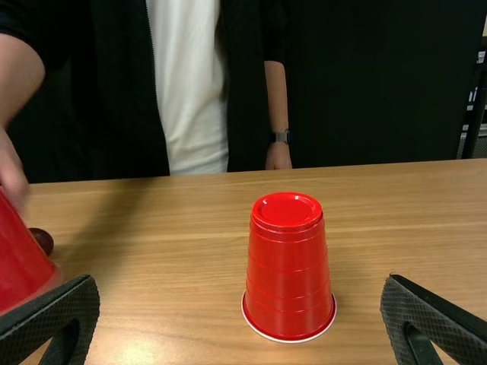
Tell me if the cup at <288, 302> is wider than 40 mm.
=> yes
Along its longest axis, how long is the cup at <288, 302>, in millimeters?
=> 138 mm
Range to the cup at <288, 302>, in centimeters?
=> 25.8 cm
